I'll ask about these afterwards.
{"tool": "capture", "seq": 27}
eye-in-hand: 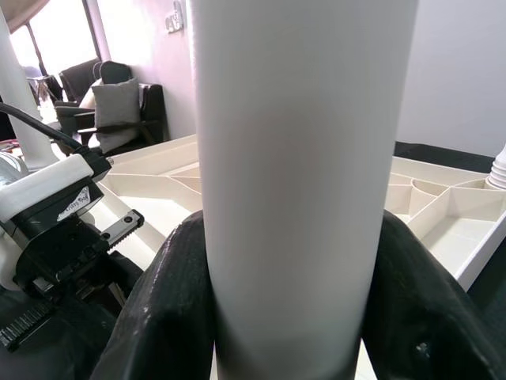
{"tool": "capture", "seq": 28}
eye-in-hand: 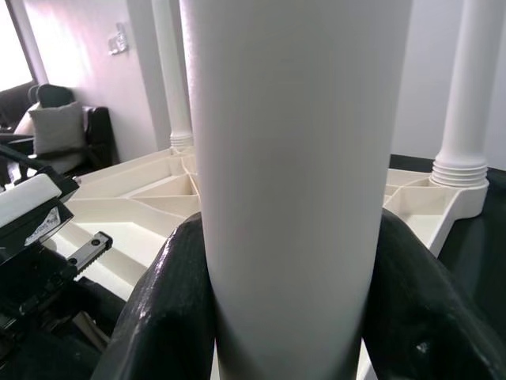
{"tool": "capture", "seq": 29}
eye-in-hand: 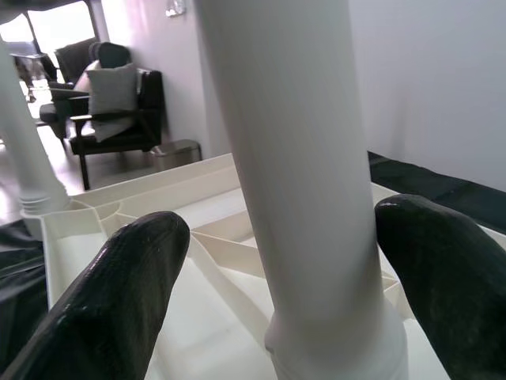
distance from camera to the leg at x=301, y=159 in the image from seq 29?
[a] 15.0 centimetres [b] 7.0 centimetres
[b] 7.0 centimetres
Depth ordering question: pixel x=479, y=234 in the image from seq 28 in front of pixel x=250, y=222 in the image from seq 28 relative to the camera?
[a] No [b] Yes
[a] No
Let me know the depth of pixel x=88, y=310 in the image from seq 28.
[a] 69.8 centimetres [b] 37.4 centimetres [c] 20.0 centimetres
[c] 20.0 centimetres
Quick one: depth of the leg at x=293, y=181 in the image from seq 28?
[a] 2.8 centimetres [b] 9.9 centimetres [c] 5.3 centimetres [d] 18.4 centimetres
[c] 5.3 centimetres
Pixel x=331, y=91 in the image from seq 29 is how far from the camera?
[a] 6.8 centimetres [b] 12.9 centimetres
[a] 6.8 centimetres
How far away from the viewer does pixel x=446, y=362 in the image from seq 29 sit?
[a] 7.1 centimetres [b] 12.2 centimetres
[a] 7.1 centimetres
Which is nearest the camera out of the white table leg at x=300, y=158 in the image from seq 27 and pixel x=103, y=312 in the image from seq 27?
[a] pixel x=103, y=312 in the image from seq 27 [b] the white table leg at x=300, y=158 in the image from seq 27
[b] the white table leg at x=300, y=158 in the image from seq 27
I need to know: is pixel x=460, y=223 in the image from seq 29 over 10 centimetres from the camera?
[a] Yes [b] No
[b] No
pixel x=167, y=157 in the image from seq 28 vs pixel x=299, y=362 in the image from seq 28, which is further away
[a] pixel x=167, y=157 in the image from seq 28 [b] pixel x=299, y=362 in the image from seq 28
[a] pixel x=167, y=157 in the image from seq 28
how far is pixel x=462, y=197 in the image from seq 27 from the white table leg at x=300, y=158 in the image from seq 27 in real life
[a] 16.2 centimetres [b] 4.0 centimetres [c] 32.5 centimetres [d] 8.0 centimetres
[c] 32.5 centimetres
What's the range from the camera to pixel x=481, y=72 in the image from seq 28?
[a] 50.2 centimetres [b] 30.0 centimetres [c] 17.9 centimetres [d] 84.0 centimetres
[b] 30.0 centimetres
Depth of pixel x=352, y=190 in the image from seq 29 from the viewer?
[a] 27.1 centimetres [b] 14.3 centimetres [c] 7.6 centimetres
[c] 7.6 centimetres
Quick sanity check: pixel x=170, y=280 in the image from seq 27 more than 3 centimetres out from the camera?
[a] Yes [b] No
[a] Yes
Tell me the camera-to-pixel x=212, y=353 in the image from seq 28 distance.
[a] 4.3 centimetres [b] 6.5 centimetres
[b] 6.5 centimetres
